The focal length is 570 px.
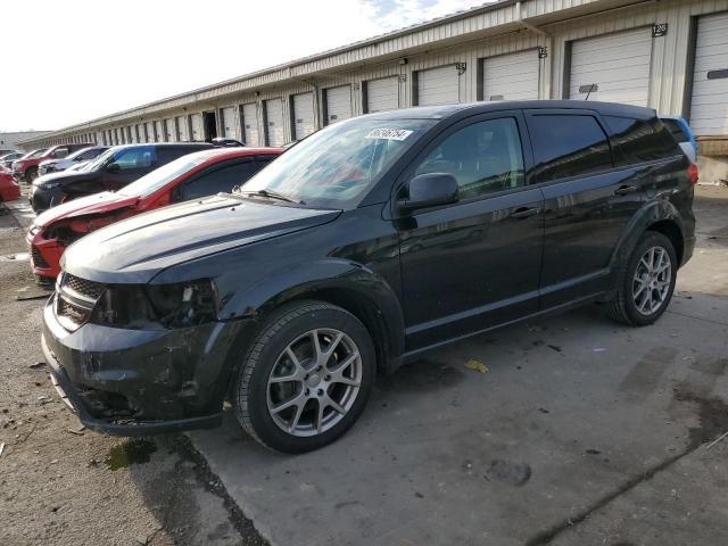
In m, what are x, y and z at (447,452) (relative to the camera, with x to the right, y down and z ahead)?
(0.43, 0.93, 2.96)

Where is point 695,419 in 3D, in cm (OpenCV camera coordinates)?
(186, 82, 321)

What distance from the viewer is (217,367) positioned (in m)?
2.62

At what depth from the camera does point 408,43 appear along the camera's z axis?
16.0 metres

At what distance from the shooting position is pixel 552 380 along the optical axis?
12.3ft

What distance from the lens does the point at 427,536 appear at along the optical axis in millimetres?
2344

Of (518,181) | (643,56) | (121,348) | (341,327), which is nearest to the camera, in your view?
(121,348)

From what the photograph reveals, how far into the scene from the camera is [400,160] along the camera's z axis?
10.6ft

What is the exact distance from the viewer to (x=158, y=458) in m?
3.01

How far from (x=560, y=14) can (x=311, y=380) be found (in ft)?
39.5

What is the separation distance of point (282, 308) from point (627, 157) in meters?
3.01

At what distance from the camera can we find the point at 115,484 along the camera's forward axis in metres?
2.80

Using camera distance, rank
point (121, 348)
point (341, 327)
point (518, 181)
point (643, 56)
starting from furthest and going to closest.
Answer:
point (643, 56), point (518, 181), point (341, 327), point (121, 348)

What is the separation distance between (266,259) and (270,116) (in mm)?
24243

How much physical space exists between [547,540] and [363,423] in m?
1.24

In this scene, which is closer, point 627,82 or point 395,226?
point 395,226

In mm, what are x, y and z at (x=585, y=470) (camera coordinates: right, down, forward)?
(1065, 950, 2754)

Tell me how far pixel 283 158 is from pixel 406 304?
1661 millimetres

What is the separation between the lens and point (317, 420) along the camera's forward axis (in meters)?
2.99

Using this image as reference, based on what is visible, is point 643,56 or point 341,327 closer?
point 341,327

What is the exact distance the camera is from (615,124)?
4.33m

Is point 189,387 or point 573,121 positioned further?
point 573,121

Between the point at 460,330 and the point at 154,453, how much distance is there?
6.09ft
